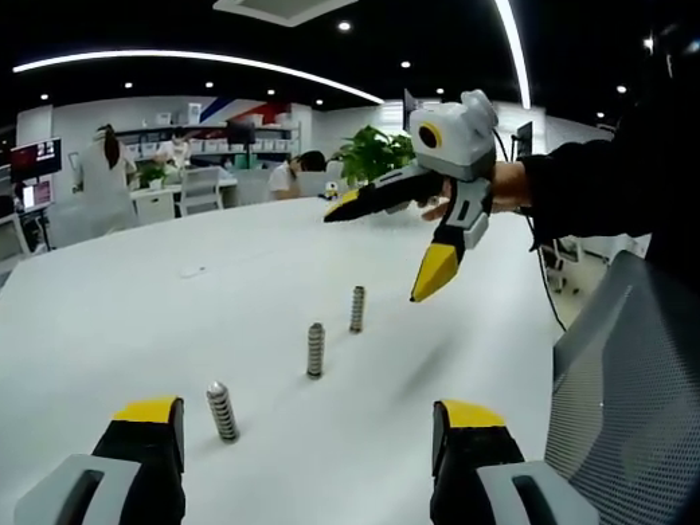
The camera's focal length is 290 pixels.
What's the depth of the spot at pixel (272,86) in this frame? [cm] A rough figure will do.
540 cm
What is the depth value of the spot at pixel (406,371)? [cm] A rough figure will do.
28 cm
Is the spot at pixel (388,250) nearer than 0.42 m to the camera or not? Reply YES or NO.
NO
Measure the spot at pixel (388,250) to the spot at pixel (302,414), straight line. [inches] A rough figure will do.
20 in
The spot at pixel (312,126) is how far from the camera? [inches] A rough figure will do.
261 in
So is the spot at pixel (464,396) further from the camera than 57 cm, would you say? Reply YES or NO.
NO
